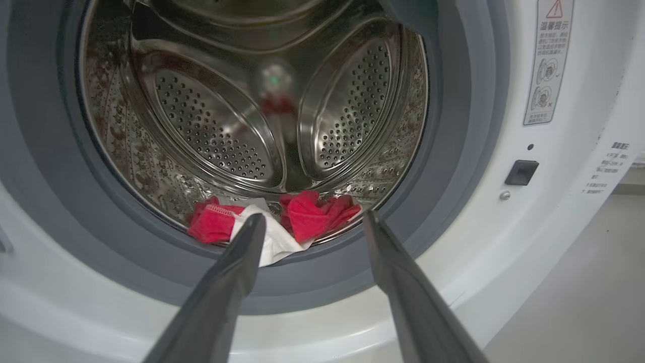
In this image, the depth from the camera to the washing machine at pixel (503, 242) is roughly 22.1 centimeters.
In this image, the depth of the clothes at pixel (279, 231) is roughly 27.2 centimeters.
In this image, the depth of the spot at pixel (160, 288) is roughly 20.1 centimeters.
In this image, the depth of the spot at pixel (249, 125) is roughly 50.0 centimeters.
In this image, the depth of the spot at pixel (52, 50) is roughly 13.7 centimeters.
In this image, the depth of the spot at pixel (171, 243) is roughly 23.7 centimeters.
